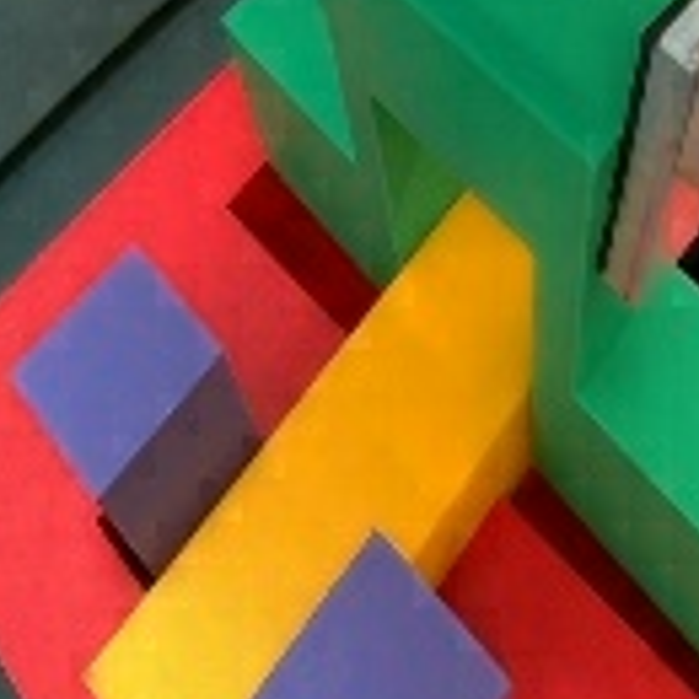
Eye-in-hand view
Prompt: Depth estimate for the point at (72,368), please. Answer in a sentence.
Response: The image puts the point at (72,368) at a depth of 6.5 inches.

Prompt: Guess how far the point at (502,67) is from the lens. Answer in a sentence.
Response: Seen from the camera, the point at (502,67) lies at a depth of 4.6 inches.

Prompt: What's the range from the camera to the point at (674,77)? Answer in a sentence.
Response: By my estimate, the point at (674,77) is 3.9 inches from the camera.

